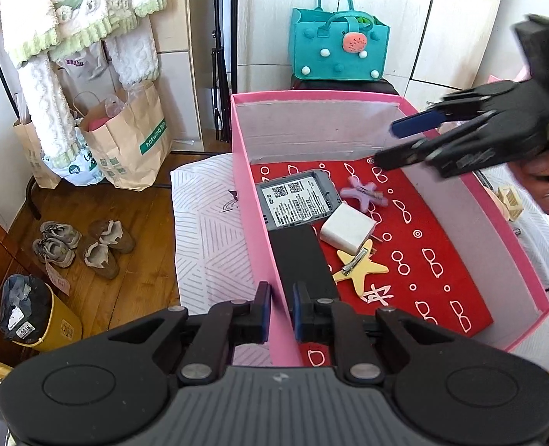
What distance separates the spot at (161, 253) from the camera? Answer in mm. 1015 mm
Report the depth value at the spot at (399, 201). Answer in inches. 11.7 in
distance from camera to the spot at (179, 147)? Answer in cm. 130.7 cm
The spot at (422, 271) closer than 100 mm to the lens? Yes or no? no
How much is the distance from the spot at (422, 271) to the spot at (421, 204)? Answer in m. 0.085 m
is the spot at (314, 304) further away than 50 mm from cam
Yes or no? yes
